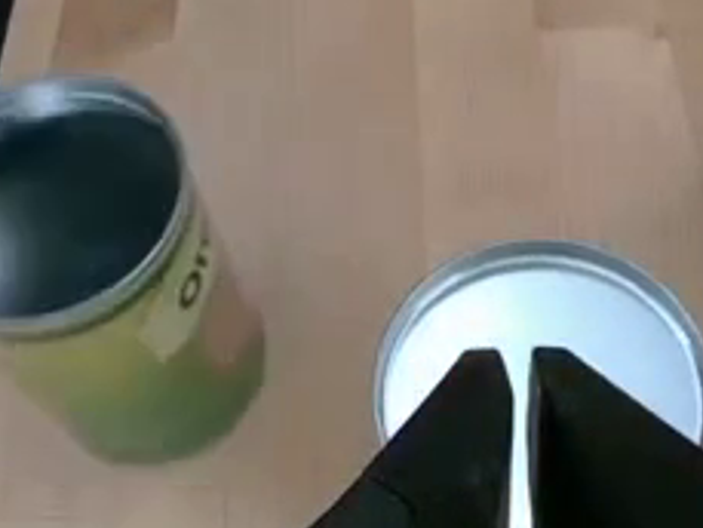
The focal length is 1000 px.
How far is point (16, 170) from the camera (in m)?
0.23
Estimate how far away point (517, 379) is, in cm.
18.9
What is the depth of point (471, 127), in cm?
35.2
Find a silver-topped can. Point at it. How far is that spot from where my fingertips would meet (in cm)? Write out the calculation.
Where the fingertips would meet: at (509, 387), depth: about 11.0 cm
Silver-topped can: at (56, 237), depth: about 22.1 cm
Forward = object depth - fingertip depth = 22.1 - 11.0 = 11.1 cm
Right of the fingertips: about -9.0 cm
Down from the fingertips: about -1.4 cm
Straight-line distance = sqrt(forward^2 + right^2 + down^2) = sqrt(11.1^2 + (-9.0)^2 + (-1.4)^2) = 14.4 cm
